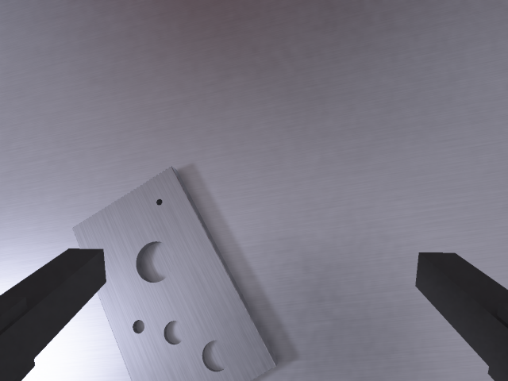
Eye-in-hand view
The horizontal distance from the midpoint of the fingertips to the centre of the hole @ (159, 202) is 10.3 cm.
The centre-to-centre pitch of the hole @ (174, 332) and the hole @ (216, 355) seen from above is 3.1 cm.
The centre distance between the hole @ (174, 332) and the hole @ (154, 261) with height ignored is 4.7 cm.
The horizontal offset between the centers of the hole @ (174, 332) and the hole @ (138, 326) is 2.5 cm.
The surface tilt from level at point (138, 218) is 0 degrees.
